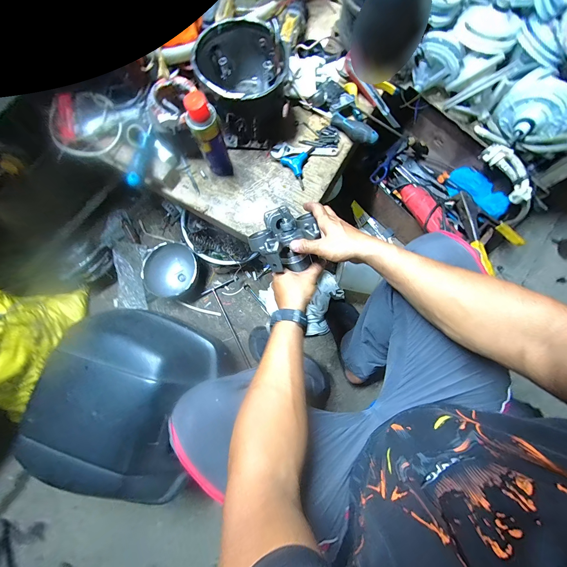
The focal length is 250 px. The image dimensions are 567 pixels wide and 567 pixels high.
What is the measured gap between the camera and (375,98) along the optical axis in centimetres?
58.8

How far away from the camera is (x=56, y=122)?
0.557 metres

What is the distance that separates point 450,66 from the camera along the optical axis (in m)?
0.684

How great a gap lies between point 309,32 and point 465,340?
0.787m

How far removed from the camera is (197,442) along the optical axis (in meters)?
0.339

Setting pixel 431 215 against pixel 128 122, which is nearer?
pixel 128 122

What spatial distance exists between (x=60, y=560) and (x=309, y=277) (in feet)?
3.504

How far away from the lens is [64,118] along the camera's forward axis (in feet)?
1.808

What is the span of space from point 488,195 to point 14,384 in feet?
4.492

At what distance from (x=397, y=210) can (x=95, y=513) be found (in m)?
1.252

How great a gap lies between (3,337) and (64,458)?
1.117 feet

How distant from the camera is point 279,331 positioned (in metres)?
0.389

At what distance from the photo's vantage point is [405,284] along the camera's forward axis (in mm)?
366

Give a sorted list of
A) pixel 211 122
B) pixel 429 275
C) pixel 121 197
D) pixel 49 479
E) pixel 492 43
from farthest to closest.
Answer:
1. pixel 121 197
2. pixel 492 43
3. pixel 49 479
4. pixel 211 122
5. pixel 429 275

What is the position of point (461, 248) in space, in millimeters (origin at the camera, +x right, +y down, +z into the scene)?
(285, -57, 407)

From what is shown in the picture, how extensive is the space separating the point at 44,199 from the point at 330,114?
85.9cm

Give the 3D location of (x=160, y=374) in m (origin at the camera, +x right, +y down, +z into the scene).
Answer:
(-0.250, 0.186, 0.515)

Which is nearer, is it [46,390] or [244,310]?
[46,390]

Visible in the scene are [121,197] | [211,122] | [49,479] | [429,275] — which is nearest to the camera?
[429,275]

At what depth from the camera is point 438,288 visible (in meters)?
0.338

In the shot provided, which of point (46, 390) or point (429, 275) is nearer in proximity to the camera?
point (429, 275)

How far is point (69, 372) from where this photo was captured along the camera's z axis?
1.673ft

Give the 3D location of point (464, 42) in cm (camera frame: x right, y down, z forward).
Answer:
(47.1, -62.9, 66.1)
